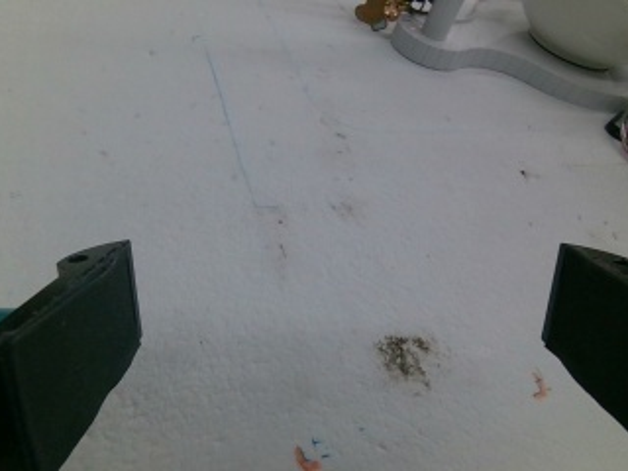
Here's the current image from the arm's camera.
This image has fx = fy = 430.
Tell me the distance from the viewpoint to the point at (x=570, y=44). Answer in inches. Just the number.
13.2
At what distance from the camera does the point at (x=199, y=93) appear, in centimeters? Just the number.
23.4
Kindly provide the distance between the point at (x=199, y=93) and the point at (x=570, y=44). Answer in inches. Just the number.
11.4
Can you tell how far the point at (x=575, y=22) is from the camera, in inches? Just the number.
12.6
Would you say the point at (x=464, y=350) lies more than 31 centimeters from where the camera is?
no
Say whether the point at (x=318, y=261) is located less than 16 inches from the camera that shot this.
yes
